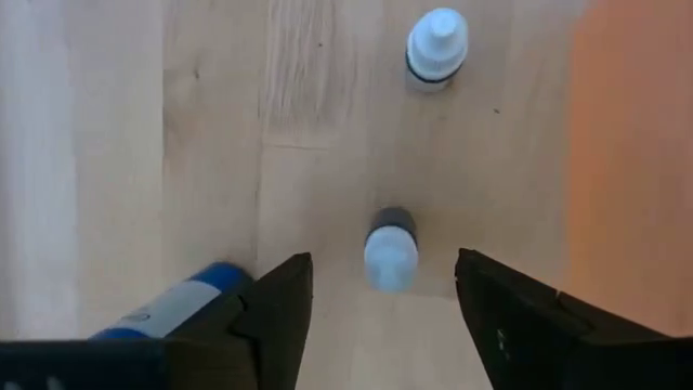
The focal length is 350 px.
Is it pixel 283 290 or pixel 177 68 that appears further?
pixel 177 68

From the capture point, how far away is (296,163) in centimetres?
14.5

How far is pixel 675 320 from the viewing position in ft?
0.43

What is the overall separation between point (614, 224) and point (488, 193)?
0.05 metres

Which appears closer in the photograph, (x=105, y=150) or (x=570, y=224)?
(x=570, y=224)

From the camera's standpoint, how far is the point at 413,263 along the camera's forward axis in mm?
107

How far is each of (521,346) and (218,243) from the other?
0.416 feet

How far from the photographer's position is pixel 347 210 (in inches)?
5.69

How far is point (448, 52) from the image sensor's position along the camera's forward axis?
0.10 metres

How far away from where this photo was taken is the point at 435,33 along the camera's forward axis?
9.1 cm

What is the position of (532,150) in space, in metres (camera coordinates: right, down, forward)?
(0.068, -0.018, 0.129)

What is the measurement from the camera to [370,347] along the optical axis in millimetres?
152

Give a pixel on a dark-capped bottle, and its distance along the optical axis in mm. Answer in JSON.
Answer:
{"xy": [391, 249], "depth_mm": 107}

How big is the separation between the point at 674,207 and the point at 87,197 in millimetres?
243

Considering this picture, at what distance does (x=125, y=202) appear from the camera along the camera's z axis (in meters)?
0.16

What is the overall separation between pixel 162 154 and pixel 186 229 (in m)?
0.04

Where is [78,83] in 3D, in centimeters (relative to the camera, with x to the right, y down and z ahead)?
(-12.1, -5.1, 15.5)

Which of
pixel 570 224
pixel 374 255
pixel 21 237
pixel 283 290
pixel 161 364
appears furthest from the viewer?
pixel 21 237
